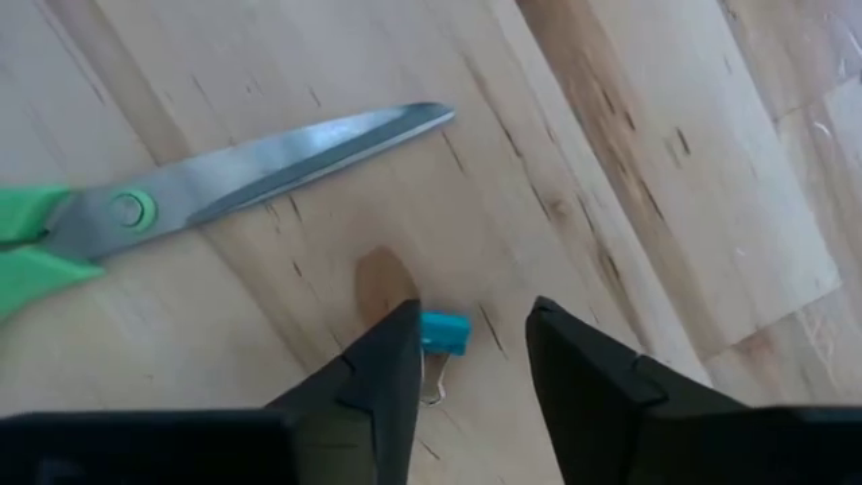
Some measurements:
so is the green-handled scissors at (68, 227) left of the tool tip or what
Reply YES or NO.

YES

